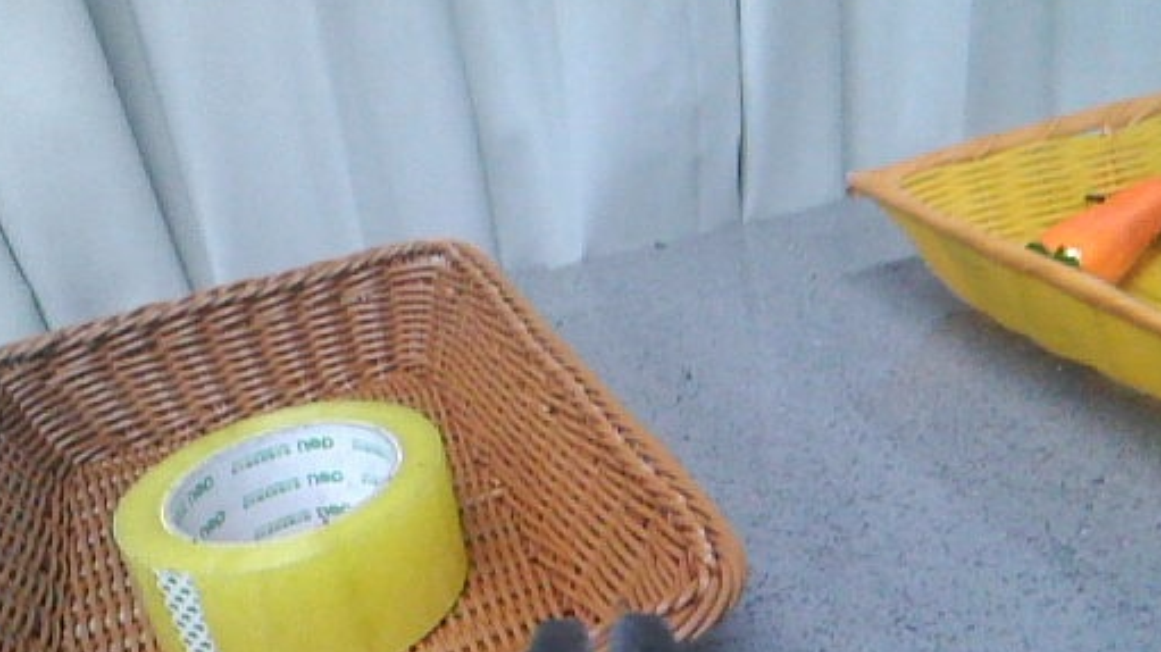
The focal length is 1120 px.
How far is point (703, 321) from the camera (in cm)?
60.6
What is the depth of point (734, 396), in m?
0.528
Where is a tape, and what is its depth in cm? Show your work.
Position in the image: (294, 548)
Edges: (144, 610), (451, 485)
Size in pixels = √((451 − 144)² + (610 − 485)²) = 331 px
Physical size ≈ 10.4 cm
Distance from the camera = focal length × physical size / size in pixels = 1120 × 10.4 / 331 = 35.2 cm
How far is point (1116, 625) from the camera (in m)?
0.359
